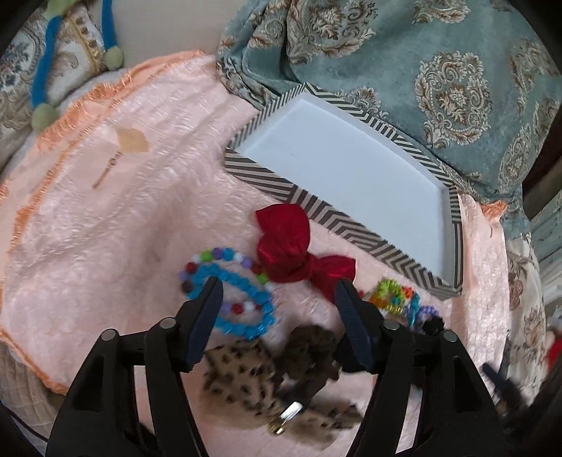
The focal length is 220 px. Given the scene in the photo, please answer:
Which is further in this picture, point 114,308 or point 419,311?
point 419,311

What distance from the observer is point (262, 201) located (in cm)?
22.1

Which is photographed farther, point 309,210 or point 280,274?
point 309,210

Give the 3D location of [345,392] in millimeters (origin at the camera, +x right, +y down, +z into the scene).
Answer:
(60, 144, 146)

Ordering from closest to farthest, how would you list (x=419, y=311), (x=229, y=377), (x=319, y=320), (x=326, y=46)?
(x=229, y=377)
(x=319, y=320)
(x=419, y=311)
(x=326, y=46)

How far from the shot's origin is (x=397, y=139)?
30.7 cm

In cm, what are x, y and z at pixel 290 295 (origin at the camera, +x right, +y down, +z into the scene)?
(1.1, 5.7, 18.3)

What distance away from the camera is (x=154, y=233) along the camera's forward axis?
0.16 meters

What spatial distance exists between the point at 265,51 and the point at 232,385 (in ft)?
1.45

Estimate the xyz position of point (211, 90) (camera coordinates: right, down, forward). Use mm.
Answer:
(-111, -234, 296)

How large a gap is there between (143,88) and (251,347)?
40.0cm

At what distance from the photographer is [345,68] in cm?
30.3

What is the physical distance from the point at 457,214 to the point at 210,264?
37.1cm

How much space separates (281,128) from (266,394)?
0.984 ft

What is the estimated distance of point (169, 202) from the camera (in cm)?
17.6

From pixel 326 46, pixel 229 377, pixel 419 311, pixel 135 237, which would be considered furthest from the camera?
pixel 326 46

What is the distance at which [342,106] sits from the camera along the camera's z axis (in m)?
0.31

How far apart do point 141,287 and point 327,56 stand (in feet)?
1.44

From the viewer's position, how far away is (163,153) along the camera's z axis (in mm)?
221

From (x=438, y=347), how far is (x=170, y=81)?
45.3cm

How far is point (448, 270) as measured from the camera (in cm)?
23.1

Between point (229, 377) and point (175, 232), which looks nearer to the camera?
point (229, 377)

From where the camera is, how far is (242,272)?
0.18 meters
